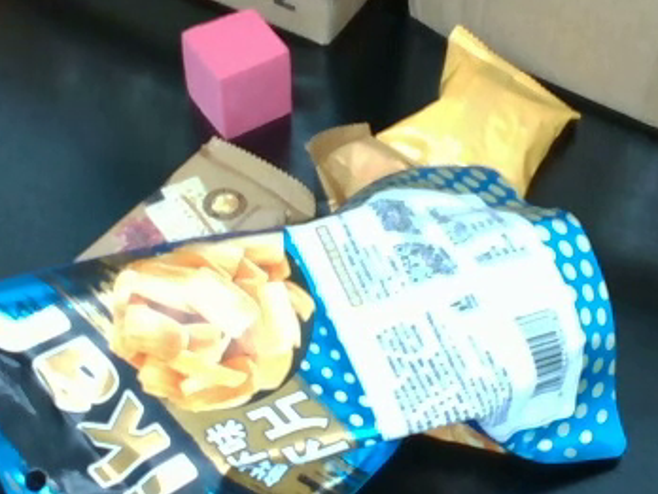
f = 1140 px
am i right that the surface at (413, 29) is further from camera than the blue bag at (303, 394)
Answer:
Yes.
